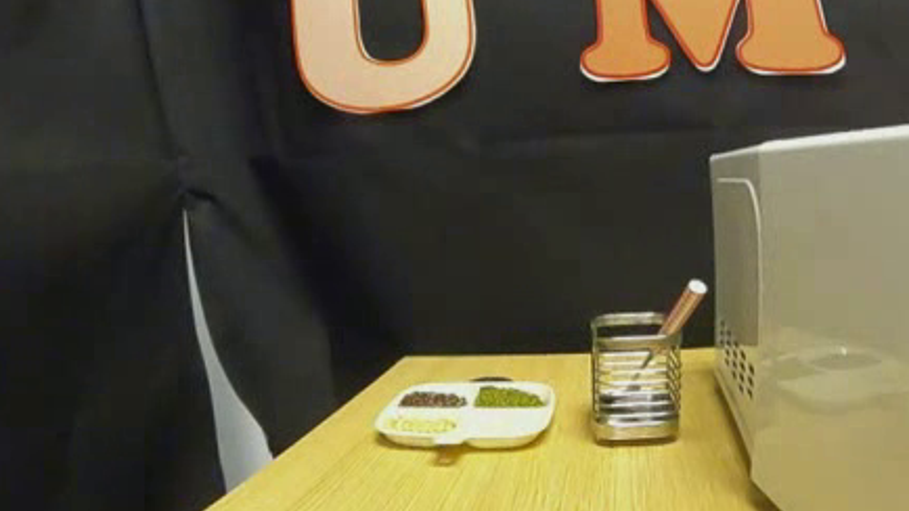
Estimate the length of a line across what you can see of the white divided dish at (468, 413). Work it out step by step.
Physical size ≈ 17.0 cm
Edges: (380, 413), (553, 413)
Apparent size = 553 − 380 = 173 px
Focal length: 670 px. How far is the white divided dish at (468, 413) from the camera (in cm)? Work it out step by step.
Distance = focal length × physical size ÷ apparent size = 670 × 17.0 ÷ 173 = 65.8 cm
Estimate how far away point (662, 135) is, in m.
0.815
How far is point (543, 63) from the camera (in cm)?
84.4
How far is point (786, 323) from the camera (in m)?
0.367
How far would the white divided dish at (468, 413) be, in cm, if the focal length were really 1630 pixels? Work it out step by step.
Distance = focal length × physical size ÷ apparent size = 1630 × 17.0 ÷ 173 = 160.2 cm
